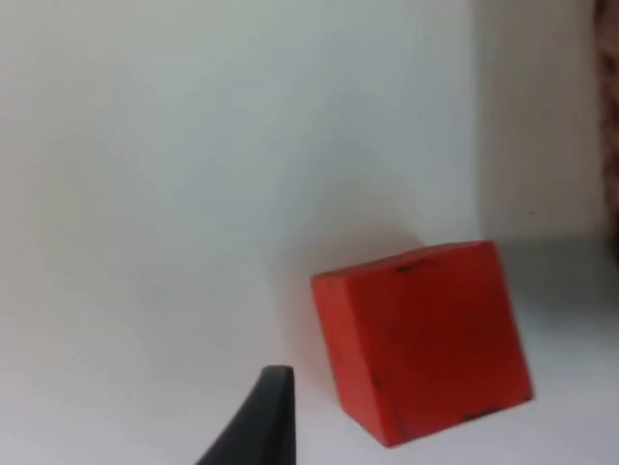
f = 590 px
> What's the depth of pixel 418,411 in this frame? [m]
About 0.165 m
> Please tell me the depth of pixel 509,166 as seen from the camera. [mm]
About 233 mm
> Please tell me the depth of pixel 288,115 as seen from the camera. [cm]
About 21.6 cm
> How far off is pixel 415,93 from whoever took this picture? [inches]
About 9.0 in
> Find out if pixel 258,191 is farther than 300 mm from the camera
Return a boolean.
False
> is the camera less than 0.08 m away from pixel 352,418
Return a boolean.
False
